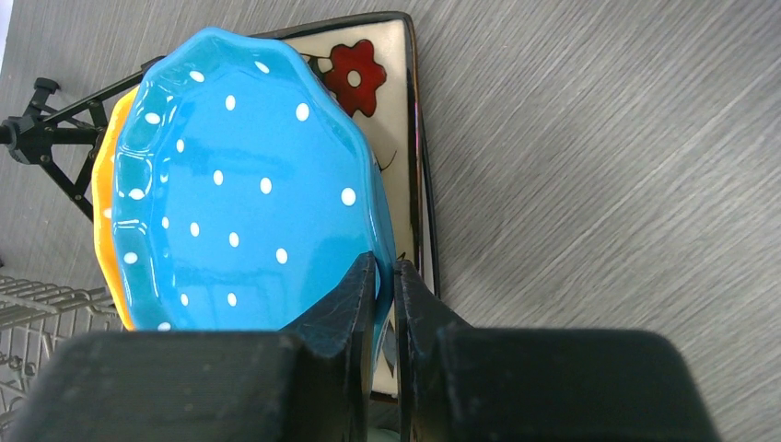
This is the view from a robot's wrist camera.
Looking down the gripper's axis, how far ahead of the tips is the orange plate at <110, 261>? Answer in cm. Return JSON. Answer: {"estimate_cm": 5.4}
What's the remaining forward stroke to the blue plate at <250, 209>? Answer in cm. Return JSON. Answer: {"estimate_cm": 4.6}
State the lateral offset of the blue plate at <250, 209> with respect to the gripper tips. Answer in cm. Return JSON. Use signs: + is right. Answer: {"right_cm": -6.6}
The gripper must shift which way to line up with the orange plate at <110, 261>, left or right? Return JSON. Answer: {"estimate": "left"}
